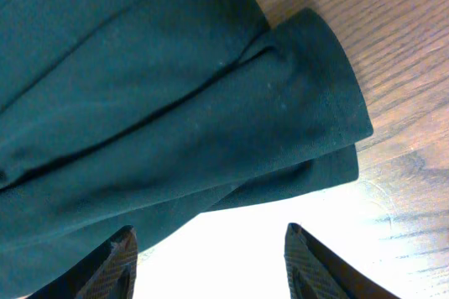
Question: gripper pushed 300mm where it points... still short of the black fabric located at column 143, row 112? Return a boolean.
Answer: false

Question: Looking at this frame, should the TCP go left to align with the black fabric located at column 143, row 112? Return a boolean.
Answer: true

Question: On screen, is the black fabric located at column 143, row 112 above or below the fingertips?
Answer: above

